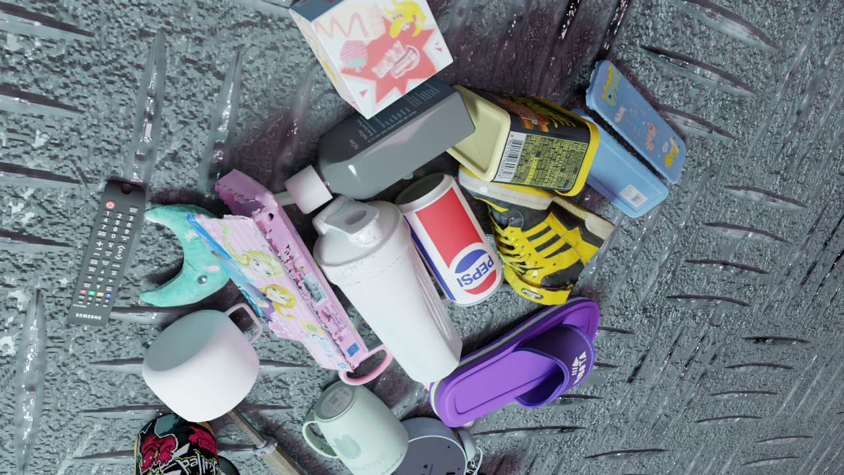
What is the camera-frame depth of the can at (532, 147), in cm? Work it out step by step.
Edge pixels: (448, 149), (587, 176)
Actual size across the line of sight ≈ 13.8 cm
Size in pixels = sqrt((587 - 448)^2 + (176 - 149)^2) = 142 px
Focal length ≈ 610 px
Depth = focal length * actual size / size in pixels = 610 * 13.8 / 142 = 59.3 cm
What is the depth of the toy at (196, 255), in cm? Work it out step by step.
Edge pixels: (184, 204), (184, 305)
Actual size across the line of sight ≈ 9.4 cm
Size in pixels = 305 - 204 = 101 px
Depth = focal length * actual size / size in pixels = 610 * 9.4 / 101 = 56.8 cm
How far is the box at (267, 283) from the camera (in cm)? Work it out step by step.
Edge pixels: (215, 185), (353, 370)
Actual size across the line of sight ≈ 22.0 cm
Size in pixels = sqrt((353 - 215)^2 + (370 - 185)^2) = 231 px
Depth = focal length * actual size / size in pixels = 610 * 22.0 / 231 = 58.1 cm
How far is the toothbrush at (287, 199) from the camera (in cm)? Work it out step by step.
Edge pixels: (276, 197), (412, 178)
Actual size across the line of sight ≈ 13.7 cm
Size in pixels = sqrt((412 - 276)^2 + (197 - 178)^2) = 137 px
Depth = focal length * actual size / size in pixels = 610 * 13.7 / 137 = 61.0 cm
